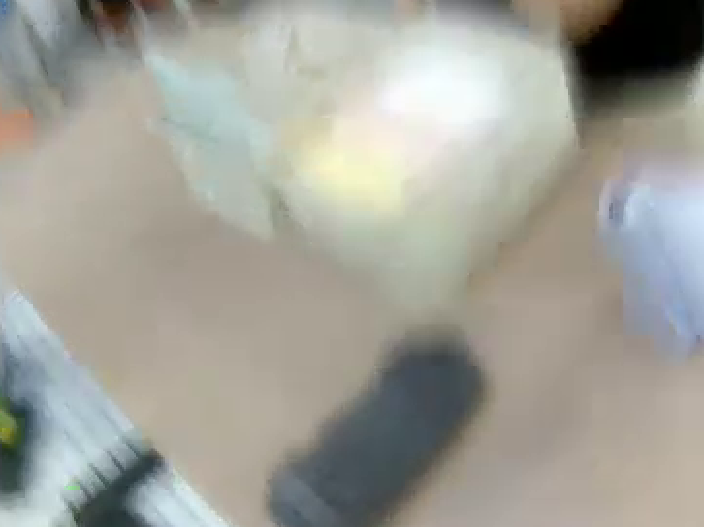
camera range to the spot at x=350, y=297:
0.704 m
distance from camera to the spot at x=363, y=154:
0.717 m
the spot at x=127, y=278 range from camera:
0.839 m
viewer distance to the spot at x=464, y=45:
0.779 m
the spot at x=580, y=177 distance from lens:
0.705 m
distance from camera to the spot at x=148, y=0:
3.548 m
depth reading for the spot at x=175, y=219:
0.874 m
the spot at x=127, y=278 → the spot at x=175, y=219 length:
0.097 m
